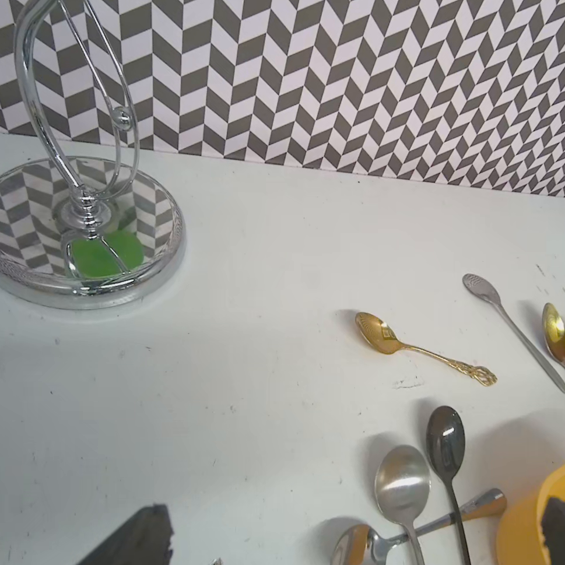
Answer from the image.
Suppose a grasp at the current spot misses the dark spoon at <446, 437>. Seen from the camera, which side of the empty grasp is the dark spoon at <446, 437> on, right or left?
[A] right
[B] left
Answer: [A] right
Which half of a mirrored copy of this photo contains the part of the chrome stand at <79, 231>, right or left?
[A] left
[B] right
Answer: [B] right
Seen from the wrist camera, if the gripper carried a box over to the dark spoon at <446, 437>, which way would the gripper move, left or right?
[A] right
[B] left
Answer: [A] right
